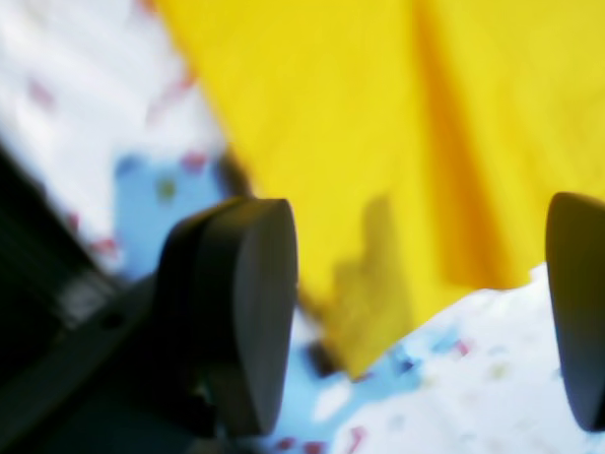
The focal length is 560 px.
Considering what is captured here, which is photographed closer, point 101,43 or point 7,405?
point 7,405

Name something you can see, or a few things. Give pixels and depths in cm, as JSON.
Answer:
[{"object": "T-shirt", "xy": [534, 54], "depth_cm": 26.6}]

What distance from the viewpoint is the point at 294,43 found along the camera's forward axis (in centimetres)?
22.7

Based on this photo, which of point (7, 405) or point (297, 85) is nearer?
point (7, 405)

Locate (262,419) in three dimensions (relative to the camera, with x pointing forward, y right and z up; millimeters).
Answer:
(93, -6, -32)

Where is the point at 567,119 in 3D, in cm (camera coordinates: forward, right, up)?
(27.5, 14.0, 5.7)

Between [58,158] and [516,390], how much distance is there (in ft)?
0.754

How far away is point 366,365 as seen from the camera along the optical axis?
0.802 ft

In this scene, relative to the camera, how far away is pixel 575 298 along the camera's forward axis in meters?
0.092

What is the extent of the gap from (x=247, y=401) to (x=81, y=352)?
2.5 centimetres

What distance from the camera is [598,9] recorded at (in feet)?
0.917

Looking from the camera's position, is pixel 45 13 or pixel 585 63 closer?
pixel 45 13

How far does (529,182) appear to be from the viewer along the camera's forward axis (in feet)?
0.875

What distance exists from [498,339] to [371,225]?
3.72 inches

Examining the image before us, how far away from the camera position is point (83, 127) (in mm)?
207

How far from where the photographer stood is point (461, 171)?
25.3 cm

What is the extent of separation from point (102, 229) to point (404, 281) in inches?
4.83

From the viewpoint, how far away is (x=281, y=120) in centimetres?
22.7
